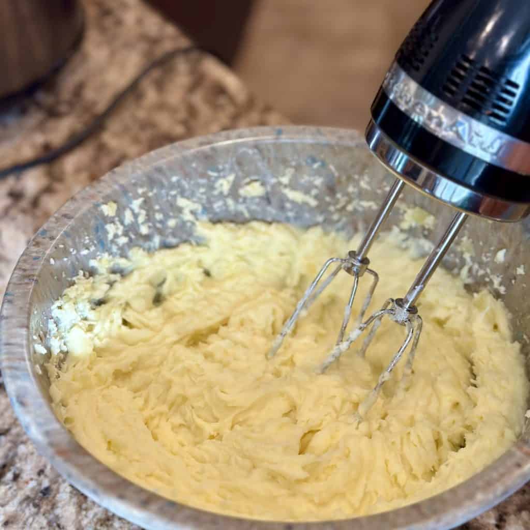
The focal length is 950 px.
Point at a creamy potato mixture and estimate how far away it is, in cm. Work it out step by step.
Pixel: (277, 411)
Edges: (54, 352), (522, 407)
Size in pixels = √((522 − 54)² + (407 − 352)²) = 471 px
Real size ≈ 26.0 cm
Depth = focal length × real size / size in pixels = 950 × 26.0 / 471 = 52.4 cm
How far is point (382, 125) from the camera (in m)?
0.437
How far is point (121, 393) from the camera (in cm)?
51.4
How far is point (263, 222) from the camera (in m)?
0.610
